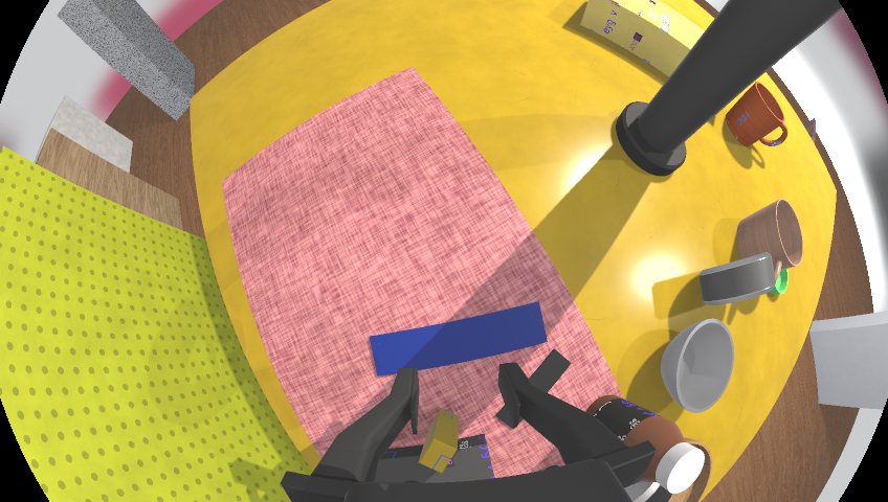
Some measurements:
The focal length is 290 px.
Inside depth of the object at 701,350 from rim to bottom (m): 0.042
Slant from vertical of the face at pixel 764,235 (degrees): 2
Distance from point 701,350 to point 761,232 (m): 0.153
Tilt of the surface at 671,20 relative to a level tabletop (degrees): 0
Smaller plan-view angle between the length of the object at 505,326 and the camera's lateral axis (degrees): 12
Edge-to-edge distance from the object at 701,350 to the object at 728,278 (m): 0.014
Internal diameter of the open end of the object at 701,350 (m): 0.077
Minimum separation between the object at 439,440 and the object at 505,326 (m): 0.036
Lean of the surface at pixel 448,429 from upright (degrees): 0
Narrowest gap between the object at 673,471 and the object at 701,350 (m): 0.031
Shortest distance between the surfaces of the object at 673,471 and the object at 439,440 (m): 0.109
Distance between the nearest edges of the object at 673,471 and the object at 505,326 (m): 0.075
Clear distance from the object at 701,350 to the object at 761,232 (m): 0.077
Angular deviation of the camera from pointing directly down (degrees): 13
